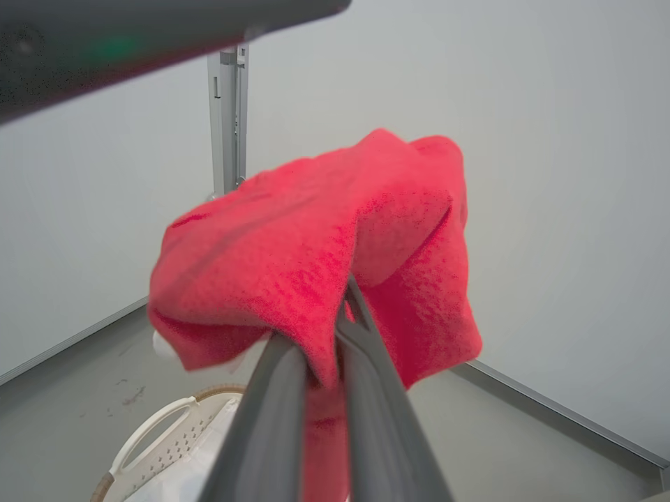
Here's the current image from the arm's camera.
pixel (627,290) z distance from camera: 486 millimetres
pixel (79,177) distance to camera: 455 millimetres
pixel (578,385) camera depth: 575 millimetres
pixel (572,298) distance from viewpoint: 527 millimetres
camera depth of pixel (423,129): 534 millimetres
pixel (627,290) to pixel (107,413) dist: 808 millimetres
